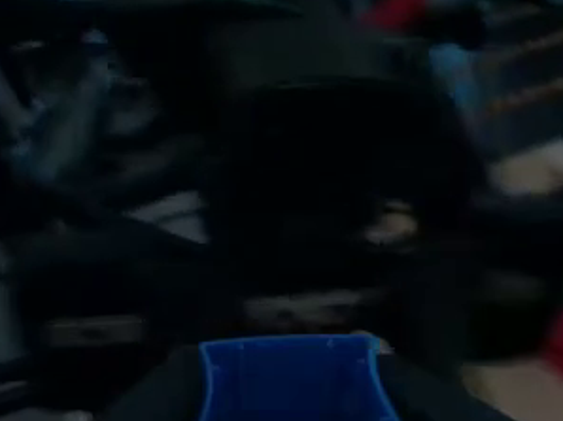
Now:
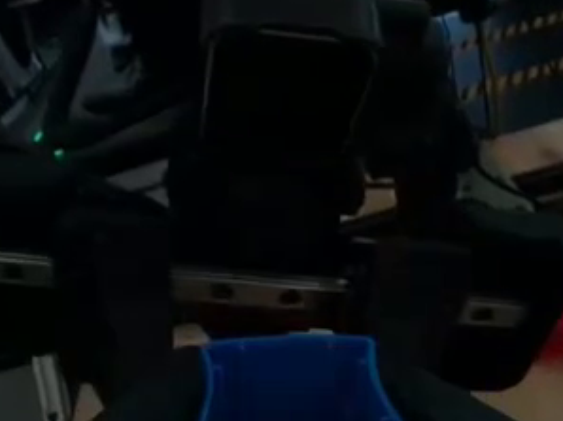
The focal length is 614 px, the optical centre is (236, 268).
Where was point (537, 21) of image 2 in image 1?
[530, 46]
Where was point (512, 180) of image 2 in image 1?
[522, 197]
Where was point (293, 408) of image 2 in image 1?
moved
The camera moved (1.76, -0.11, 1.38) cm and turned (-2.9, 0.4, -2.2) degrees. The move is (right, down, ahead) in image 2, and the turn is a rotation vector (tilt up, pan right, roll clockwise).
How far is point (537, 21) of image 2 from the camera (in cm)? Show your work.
Match in image 1: (530, 46)
Lens distortion: small
With the camera's turn undone = (530, 46) rotated by (2.9, -0.4, 2.2) degrees = (539, 23)
Parallax in x = 539 - 537 = 2 px, too small to triangulate
Estimated depth: about 287.9 cm
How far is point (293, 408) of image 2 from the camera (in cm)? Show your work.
Match in image 1: it moved, so can't triangulate
Estimated depth: about 10.9 cm
